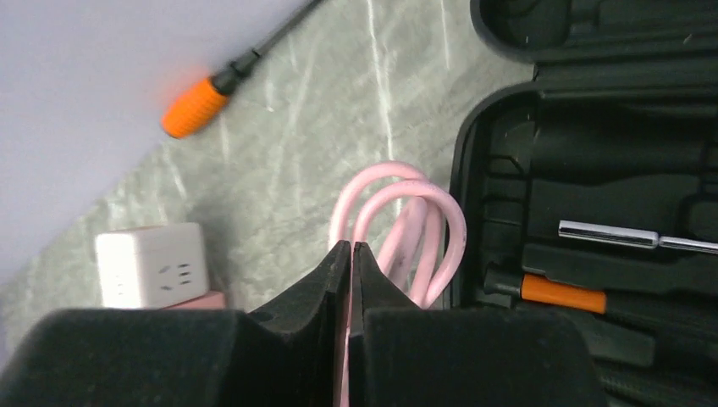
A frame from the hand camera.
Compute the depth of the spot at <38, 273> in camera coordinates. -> 0.510 m
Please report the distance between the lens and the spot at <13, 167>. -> 0.303 m
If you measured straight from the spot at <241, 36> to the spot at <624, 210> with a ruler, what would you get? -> 0.251 m
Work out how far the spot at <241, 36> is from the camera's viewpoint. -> 0.256 m
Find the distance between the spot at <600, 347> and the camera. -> 0.152 m
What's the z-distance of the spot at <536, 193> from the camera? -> 0.169 m
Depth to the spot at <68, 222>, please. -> 0.446 m
